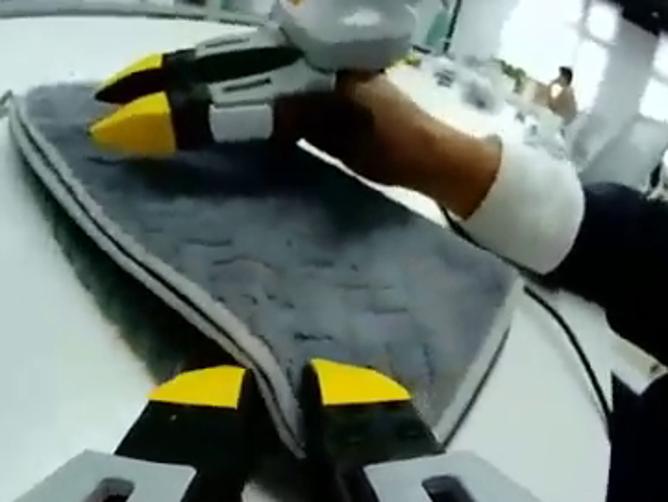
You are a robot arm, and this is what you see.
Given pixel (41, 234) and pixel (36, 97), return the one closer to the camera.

Pixel (41, 234)

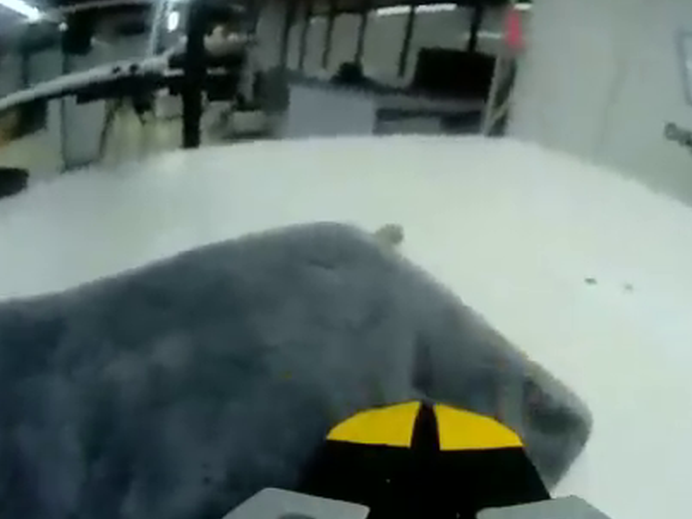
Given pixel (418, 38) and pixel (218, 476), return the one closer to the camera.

Pixel (218, 476)

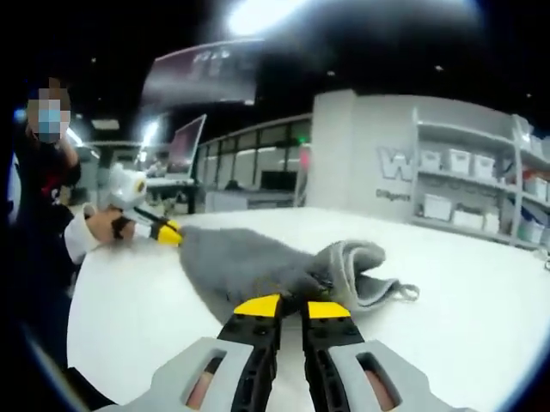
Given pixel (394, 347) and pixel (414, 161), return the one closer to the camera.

Pixel (394, 347)

